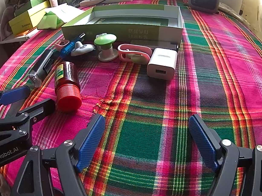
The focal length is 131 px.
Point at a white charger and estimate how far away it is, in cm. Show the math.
Location: (162, 64)
Edge pixels: (149, 61), (175, 66)
Size in the image = √((175 - 149)² + (66 - 61)²) = 26 px
Physical size ≈ 3.2 cm
Distance = focal length · physical size / size in the image = 131 · 3.2 / 26 = 16.1 cm
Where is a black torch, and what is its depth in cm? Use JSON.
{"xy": [42, 67], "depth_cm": 15.5}
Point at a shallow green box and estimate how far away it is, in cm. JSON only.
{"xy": [123, 29], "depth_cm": 20.6}
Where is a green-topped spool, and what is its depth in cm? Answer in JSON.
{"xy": [106, 47], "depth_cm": 17.8}
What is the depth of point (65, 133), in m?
0.11
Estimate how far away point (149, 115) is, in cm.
12.8
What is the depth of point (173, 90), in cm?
14.9
